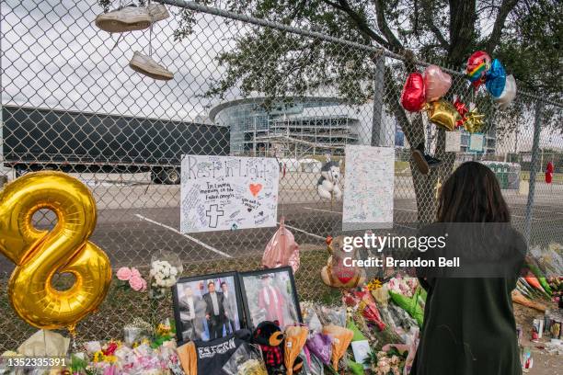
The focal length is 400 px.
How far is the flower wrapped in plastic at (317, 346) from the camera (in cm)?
248.4
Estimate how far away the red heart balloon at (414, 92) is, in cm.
320.1
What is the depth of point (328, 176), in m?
3.125
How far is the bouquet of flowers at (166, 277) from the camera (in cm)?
231.1
